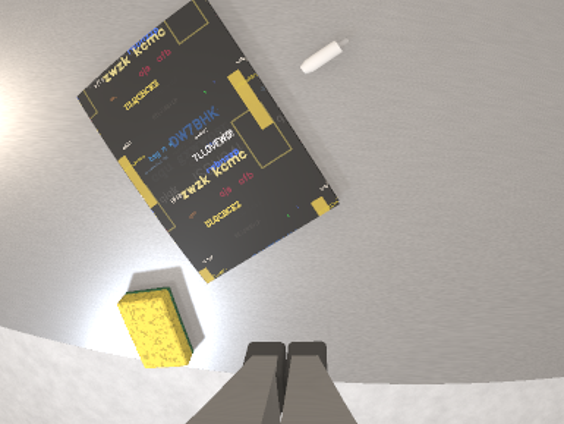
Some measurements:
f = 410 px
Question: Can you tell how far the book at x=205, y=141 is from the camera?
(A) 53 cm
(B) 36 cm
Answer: B

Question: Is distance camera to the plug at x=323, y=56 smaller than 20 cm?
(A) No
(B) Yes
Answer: A

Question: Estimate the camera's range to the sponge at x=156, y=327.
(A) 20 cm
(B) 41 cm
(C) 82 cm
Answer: B

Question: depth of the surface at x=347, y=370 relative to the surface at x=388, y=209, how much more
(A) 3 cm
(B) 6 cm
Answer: B

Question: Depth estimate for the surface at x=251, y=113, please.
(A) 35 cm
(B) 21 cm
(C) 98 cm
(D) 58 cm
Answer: A

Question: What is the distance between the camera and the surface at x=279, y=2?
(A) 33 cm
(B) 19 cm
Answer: A

